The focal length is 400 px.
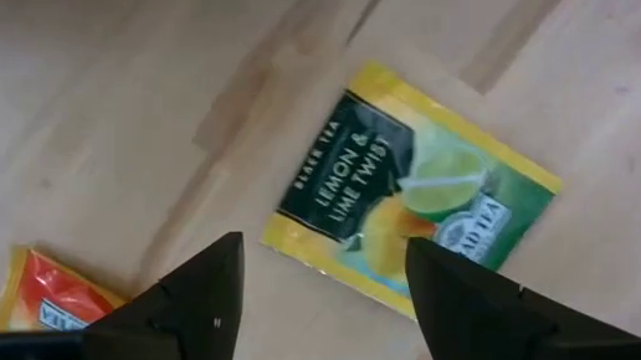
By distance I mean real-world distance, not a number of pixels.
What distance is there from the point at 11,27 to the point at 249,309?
11.4cm

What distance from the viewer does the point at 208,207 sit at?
12.9cm

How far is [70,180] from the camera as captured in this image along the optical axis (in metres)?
0.12

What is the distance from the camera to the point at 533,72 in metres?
0.13

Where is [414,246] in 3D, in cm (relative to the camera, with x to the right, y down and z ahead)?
(2.4, 1.7, 10.3)

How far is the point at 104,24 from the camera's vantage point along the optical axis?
0.369 feet

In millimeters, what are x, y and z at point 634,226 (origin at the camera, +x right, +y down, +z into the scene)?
(109, 16, 146)

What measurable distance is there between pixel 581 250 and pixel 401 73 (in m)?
0.09

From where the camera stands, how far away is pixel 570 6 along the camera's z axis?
0.411 ft

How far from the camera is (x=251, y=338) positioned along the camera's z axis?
5.60 inches

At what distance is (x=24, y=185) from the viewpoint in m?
0.12

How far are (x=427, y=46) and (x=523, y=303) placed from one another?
0.08m

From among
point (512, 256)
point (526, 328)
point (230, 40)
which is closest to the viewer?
point (526, 328)

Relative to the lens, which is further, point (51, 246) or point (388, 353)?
point (388, 353)

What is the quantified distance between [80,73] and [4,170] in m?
0.04

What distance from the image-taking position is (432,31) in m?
0.12

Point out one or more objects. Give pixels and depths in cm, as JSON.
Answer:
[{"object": "green-yellow sachet", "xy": [413, 189], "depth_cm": 13.2}]
